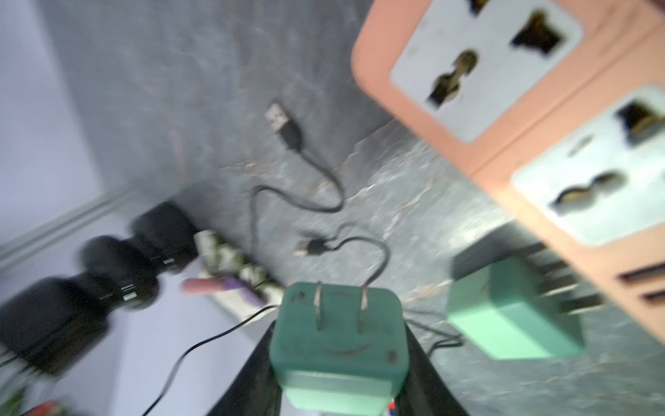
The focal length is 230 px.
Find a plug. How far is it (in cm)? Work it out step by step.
Location: (282, 124)
Edges: (269, 106), (302, 148)
Size in the image = √((302 − 269)² + (148 − 106)²) = 53 px
Actual size ≈ 3.2 cm
Distance = focal length × actual size / size in the image = 230 × 3.2 / 53 = 13.9 cm
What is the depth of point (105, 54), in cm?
21.0
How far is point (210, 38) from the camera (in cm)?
14.4
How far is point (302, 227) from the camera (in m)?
0.203
